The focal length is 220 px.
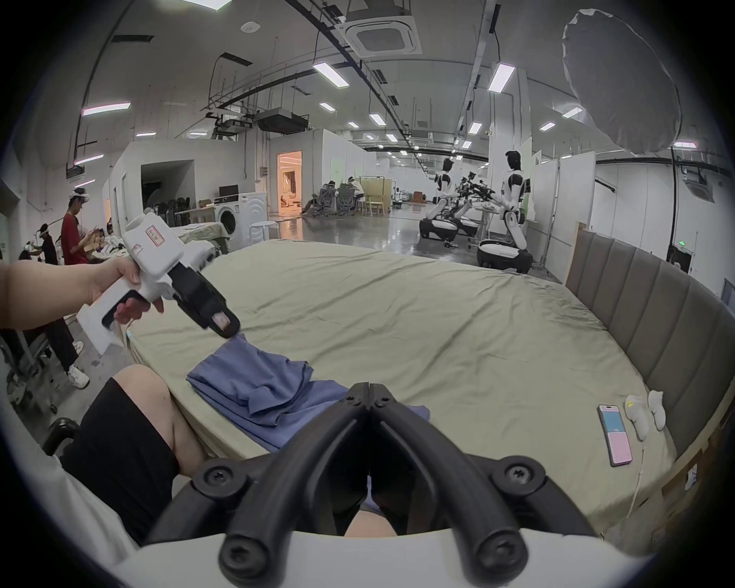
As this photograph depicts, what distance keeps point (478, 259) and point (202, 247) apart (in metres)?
2.933

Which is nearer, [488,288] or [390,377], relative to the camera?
[390,377]

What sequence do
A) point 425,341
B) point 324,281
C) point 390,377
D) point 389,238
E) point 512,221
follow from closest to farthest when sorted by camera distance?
1. point 390,377
2. point 425,341
3. point 324,281
4. point 512,221
5. point 389,238

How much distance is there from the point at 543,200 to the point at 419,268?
11.540 ft

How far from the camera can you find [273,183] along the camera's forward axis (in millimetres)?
7250

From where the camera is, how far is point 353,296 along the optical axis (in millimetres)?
699

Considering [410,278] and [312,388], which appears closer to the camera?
[312,388]

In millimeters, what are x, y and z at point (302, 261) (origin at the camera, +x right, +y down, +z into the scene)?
(-308, -157, 1002)

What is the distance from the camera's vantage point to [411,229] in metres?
5.052

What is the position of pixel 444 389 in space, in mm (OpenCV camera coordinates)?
(145, 179, 368)

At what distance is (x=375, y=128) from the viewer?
7.041m

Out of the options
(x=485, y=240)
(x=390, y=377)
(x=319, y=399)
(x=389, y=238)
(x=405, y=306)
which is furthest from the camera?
(x=389, y=238)

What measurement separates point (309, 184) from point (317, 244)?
274.53 inches

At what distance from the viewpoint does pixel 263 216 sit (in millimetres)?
2873

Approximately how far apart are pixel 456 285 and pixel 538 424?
61.7 cm

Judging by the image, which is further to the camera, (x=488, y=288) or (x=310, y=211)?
(x=310, y=211)

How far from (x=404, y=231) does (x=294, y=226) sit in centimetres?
276.4

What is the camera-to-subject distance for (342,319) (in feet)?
1.870

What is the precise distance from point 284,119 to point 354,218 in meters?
4.095

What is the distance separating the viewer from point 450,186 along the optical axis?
3463 mm

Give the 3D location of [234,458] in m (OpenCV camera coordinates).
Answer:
(-0.213, 0.264, 0.241)

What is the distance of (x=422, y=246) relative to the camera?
3.576m

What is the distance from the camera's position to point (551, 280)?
94.01 inches
